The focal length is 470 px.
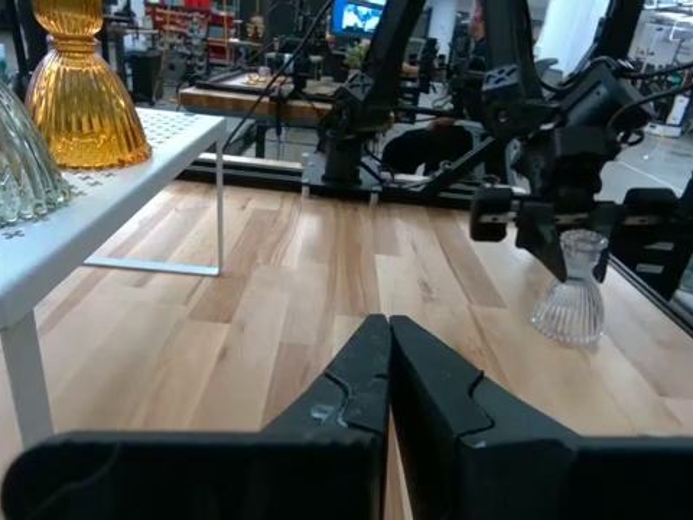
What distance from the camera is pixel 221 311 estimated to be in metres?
0.397

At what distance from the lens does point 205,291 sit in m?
0.423

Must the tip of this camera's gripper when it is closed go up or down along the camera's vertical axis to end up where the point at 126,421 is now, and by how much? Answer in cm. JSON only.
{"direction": "down", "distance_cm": 7.9}

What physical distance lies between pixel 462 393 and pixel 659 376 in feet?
1.335

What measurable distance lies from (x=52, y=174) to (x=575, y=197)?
0.419 meters

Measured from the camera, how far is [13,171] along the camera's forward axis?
0.620 ft

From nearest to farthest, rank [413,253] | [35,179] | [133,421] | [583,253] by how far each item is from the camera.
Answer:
[35,179] < [133,421] < [583,253] < [413,253]

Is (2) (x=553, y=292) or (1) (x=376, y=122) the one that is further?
(1) (x=376, y=122)

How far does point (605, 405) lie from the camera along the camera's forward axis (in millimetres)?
343

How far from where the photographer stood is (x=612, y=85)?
0.445 meters

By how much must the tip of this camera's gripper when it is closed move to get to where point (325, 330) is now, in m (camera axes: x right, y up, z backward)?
(-0.029, -0.038, -0.280)

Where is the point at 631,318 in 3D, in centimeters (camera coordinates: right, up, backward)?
(29.0, -5.9, -46.9)

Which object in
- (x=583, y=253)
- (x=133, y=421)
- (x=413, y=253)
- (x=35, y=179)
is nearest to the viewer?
(x=35, y=179)

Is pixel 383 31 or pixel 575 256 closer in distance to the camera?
pixel 575 256

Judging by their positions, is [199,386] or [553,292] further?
[553,292]

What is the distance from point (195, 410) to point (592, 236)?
35.5cm

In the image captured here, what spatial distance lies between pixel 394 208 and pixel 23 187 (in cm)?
54.0

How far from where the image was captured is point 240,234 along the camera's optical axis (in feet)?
1.767

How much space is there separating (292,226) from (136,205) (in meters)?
0.346

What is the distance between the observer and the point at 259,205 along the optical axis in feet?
2.056

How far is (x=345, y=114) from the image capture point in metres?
0.681

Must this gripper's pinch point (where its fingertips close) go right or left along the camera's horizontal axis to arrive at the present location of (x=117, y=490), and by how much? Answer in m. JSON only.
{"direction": "left", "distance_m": 0.029}

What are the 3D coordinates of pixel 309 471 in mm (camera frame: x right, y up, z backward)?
(-3, -16, -35)

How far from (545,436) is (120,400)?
1.002 ft

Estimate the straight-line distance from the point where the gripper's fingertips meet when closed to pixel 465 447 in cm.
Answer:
5.4

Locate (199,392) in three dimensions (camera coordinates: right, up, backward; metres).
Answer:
(-0.098, -0.089, -0.313)

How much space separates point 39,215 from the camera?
19.5 cm
